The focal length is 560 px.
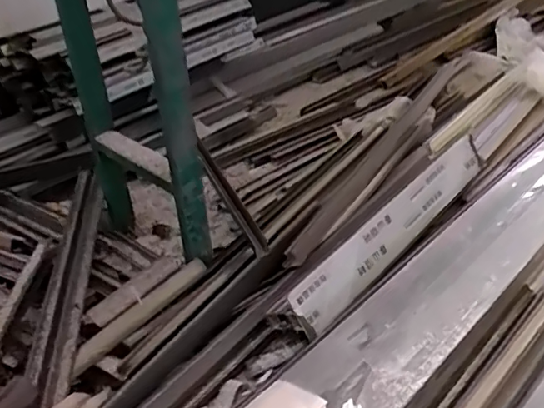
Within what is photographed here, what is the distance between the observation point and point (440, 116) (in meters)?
1.208

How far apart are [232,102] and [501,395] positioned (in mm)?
877

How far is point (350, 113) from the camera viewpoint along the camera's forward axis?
126.6 centimetres

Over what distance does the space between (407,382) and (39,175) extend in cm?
75.2

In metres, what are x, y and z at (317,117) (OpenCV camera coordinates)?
(0.104, -0.195, 1.268)

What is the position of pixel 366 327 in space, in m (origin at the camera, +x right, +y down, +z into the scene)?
(0.113, 0.147, 0.664)

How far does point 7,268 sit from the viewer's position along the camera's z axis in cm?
86.1

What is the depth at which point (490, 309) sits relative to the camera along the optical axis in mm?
700

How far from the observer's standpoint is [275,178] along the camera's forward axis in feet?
3.507

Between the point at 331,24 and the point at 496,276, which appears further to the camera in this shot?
the point at 331,24

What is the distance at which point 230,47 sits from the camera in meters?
1.318

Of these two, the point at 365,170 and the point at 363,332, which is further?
the point at 365,170

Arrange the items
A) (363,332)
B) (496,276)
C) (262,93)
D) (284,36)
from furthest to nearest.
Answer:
(284,36) > (262,93) > (496,276) > (363,332)

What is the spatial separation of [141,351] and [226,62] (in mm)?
811

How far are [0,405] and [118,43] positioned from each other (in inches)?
30.12

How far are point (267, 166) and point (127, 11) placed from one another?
0.454m

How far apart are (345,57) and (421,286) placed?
3.214 feet

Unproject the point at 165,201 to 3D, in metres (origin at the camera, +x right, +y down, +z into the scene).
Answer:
(-0.198, -0.004, 1.042)

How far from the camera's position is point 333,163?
40.29 inches

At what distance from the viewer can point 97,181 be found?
1001 millimetres

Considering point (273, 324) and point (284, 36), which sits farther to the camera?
point (284, 36)

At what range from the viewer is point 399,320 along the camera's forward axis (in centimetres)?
67.2

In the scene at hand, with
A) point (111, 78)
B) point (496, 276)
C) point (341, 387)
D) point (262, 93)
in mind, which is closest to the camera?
point (341, 387)
